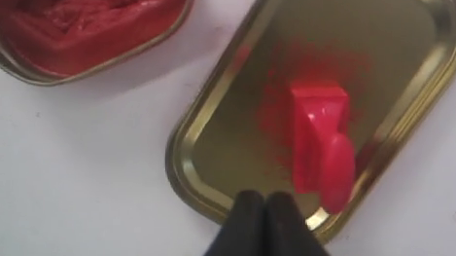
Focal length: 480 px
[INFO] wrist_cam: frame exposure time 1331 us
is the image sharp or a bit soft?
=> a bit soft and blurry
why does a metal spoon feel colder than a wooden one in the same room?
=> Metal conducts heat away from your hand faster than wood does.
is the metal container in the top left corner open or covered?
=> It's open, with its red contents showing.
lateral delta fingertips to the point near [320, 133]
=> 2.0 centimeters right
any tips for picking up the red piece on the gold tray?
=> grip gently, it may smear red
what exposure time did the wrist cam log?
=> 1331 us
